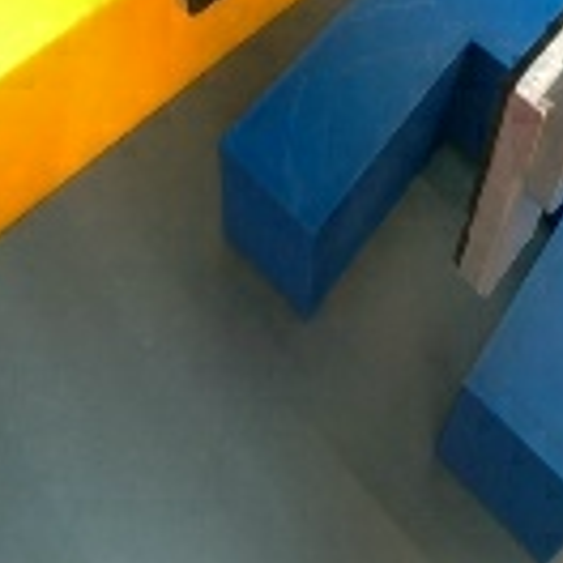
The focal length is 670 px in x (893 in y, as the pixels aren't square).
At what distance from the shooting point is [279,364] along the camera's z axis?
0.552ft

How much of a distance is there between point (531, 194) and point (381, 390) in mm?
69

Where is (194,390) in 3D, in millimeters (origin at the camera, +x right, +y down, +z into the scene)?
(-21, 20, 165)

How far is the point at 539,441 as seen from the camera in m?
0.130

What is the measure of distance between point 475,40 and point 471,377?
0.244 ft

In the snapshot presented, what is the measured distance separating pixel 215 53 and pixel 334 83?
54 millimetres

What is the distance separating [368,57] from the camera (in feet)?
0.559

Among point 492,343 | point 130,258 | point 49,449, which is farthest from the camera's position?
point 130,258

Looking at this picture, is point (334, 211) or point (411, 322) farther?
point (411, 322)

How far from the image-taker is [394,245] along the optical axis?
0.183 metres

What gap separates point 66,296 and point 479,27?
12.2cm

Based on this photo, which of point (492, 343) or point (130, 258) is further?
point (130, 258)

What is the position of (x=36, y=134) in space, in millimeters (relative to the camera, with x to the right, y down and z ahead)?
(-63, -29, 173)

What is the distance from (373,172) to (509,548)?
0.235ft

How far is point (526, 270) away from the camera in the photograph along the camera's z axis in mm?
180

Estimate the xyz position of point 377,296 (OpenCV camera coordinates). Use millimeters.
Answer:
(25, 3, 176)

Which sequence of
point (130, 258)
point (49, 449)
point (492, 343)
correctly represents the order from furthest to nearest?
1. point (130, 258)
2. point (49, 449)
3. point (492, 343)

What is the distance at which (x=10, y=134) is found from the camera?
167 millimetres

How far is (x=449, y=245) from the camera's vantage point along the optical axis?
183 mm

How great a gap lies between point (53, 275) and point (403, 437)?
0.312ft

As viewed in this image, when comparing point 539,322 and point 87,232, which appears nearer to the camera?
point 539,322

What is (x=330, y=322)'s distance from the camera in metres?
0.173

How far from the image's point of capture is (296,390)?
0.165 m
